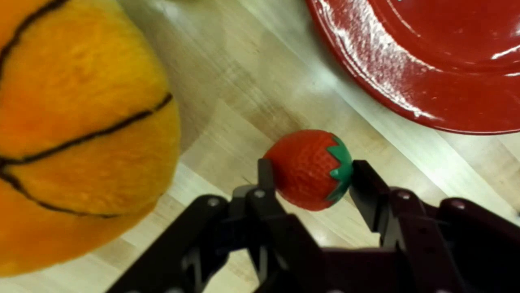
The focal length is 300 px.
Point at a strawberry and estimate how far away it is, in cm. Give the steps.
Location: (300, 171)
Edges: (296, 131), (328, 207)
Size in pixels = sqrt((328 - 296)^2 + (207 - 131)^2) = 82 px
True size: about 4.4 cm
Distance from the camera = focal length * true size / size in pixels = 300 * 4.4 / 82 = 16.1 cm
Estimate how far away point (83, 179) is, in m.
0.105
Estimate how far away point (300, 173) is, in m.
0.150
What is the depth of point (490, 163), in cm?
22.2
